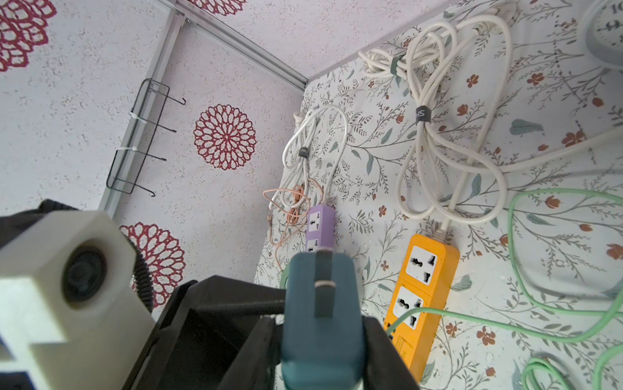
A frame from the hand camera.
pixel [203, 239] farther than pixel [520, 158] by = 446 mm
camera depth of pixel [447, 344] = 303 mm
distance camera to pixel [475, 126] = 333 mm
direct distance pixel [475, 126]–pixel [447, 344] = 250 mm
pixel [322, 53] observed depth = 684 mm
